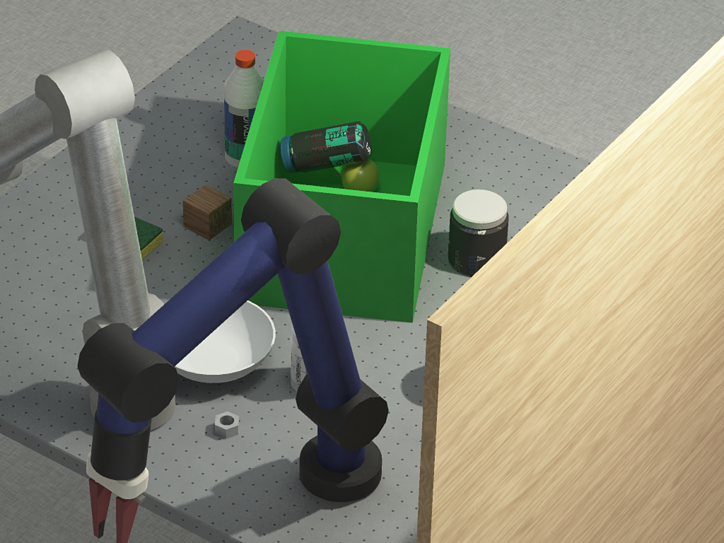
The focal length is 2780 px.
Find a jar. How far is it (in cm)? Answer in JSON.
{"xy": [476, 230], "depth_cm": 402.6}
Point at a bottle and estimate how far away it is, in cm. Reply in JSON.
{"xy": [240, 104], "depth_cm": 419.3}
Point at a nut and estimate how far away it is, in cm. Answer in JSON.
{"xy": [225, 421], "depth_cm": 381.7}
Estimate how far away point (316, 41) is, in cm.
416.0
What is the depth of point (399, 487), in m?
3.733
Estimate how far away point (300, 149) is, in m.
4.164
